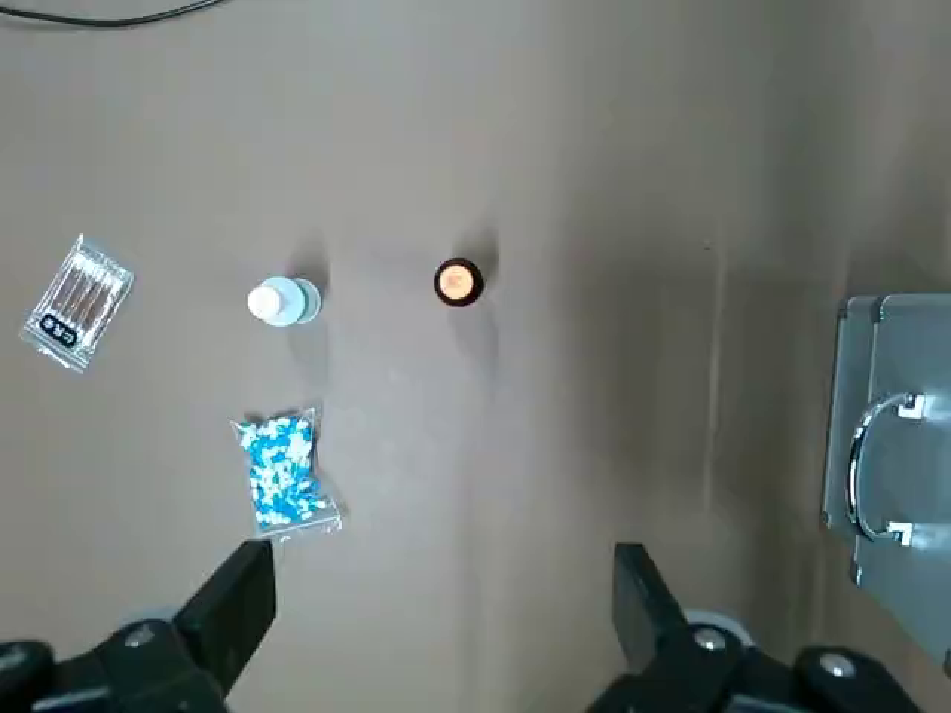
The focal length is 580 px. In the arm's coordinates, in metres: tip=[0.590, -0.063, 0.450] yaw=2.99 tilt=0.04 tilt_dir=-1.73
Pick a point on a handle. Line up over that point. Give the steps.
Handle: at (910, 404)
Spot straight below the gripper: (477, 373)
Error right in the image ≈ 0.321 m
Error up in the image ≈ -0.006 m
Image right, in the arm's axes = (cos(yaw), sin(yaw)) = (cos(2.99), sin(2.99)) = (-0.989, 0.151)
Image up, in the arm's axes = (-sin(yaw), cos(yaw)) = (-0.151, -0.989)
Move = error right × image right + error up × image up = 0.321 × (-0.989, 0.151) + (-0.006) × (-0.151, -0.989) = (-0.317, 0.054) m
Goal = tip + move = (0.590, -0.063) + (-0.317, 0.054) = (0.273, -0.009) m
Distance to move = √((-0.317)² + 0.054²) = 0.322 m
Lined up to begin with (within 0.02 m)? 0.322 ≥ 0.02, so no
